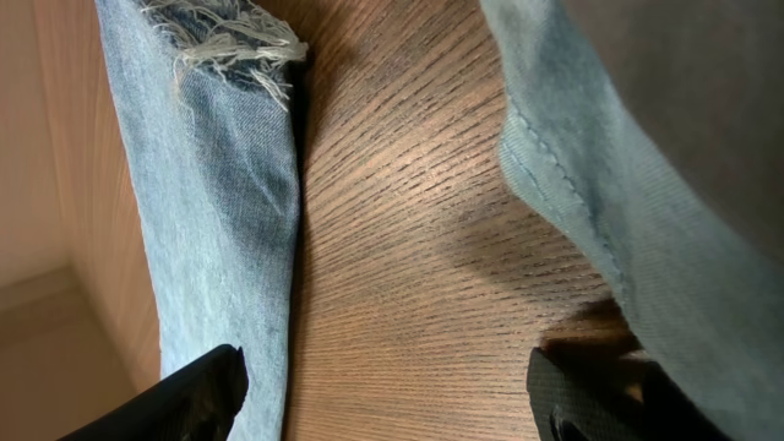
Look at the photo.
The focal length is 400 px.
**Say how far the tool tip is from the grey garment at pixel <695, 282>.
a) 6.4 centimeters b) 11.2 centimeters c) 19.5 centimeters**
a

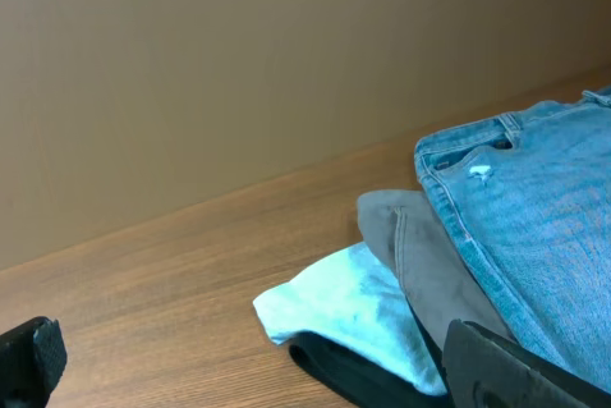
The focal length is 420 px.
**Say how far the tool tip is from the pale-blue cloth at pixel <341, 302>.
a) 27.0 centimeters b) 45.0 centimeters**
a

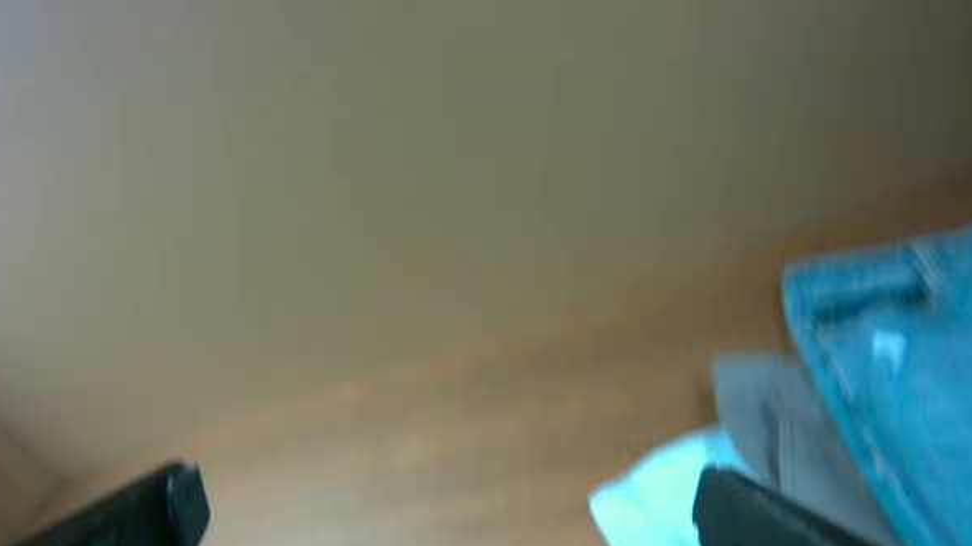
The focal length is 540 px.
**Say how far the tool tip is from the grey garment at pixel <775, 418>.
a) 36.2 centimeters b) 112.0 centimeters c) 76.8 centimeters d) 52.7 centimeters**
a

